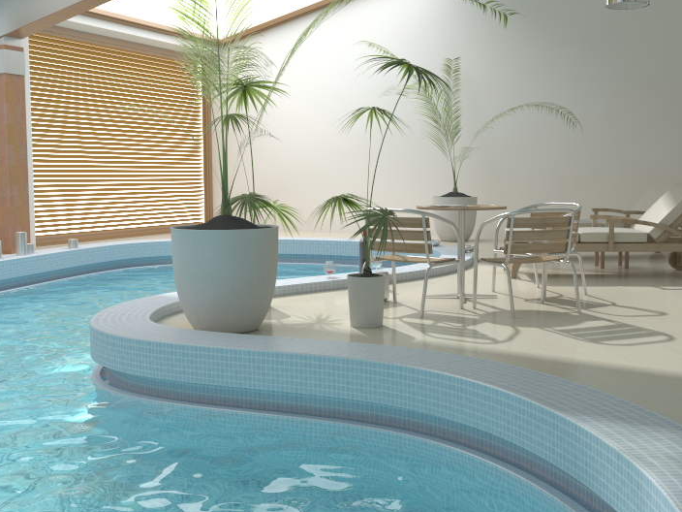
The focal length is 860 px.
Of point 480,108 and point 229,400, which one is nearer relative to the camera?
point 229,400

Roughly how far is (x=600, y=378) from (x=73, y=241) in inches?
315

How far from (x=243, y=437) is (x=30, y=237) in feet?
27.2

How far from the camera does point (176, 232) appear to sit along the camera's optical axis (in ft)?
17.1

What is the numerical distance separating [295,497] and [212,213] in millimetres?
12419

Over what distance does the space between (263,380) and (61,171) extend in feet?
29.7

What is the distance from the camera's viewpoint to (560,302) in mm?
6439

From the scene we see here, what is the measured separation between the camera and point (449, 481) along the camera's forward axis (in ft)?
11.3

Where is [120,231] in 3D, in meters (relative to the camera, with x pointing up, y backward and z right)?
(0.38, -13.31, -3.35)

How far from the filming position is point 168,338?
15.5 ft

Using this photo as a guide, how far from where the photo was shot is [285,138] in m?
14.6

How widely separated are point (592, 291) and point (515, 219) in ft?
5.32

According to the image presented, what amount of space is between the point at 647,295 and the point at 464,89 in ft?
23.1

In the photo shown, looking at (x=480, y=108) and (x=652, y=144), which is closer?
(x=652, y=144)

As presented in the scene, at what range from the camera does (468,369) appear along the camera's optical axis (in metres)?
3.89

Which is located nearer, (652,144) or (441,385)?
(441,385)

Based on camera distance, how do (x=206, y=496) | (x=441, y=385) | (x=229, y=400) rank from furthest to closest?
(x=229, y=400), (x=441, y=385), (x=206, y=496)

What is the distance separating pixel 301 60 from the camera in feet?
47.2

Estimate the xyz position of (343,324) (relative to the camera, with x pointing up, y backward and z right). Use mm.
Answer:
(-442, -5580, 17)

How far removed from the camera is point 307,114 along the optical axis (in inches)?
567

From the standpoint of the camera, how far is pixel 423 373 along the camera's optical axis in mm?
3931

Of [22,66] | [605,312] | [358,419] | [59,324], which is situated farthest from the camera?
[22,66]

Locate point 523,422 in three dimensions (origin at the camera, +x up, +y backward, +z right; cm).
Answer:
(-66, -340, 73)
